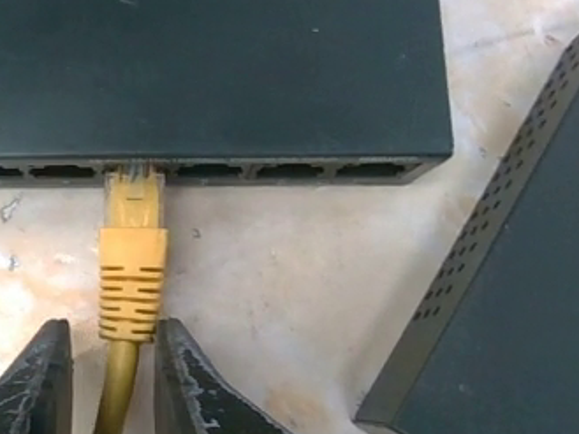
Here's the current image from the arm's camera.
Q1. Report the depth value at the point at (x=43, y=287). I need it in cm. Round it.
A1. It's 15 cm away.

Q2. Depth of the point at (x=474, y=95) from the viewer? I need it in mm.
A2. 181 mm or so.

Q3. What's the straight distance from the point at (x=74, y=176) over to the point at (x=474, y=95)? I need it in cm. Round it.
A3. ~9 cm

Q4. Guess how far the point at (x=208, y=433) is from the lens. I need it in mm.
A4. About 90 mm.

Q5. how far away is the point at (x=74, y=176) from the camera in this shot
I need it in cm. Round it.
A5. About 15 cm from the camera.

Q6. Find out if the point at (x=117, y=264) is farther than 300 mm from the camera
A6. No

